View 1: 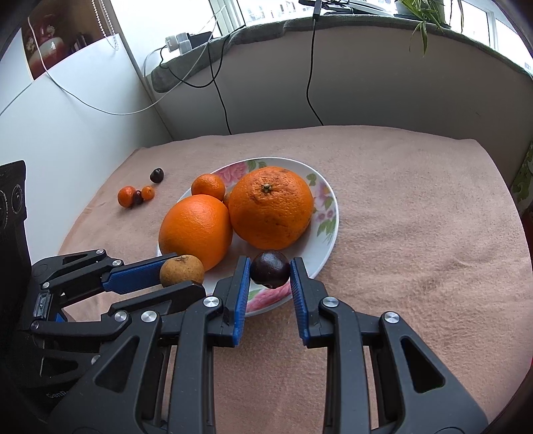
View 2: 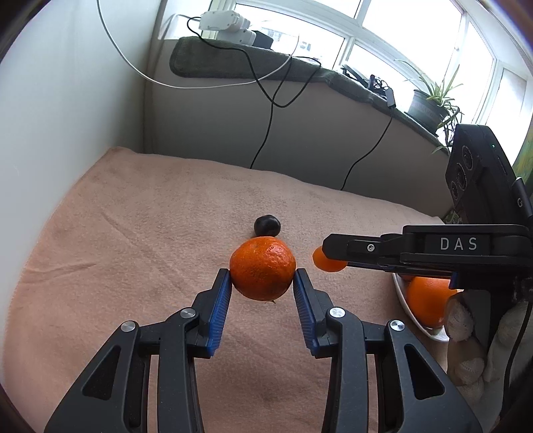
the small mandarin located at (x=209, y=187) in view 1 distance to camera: 0.204 m.
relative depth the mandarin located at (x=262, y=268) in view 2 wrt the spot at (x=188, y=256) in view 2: -0.074 m.
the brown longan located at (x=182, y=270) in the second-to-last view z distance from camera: 0.105 m.
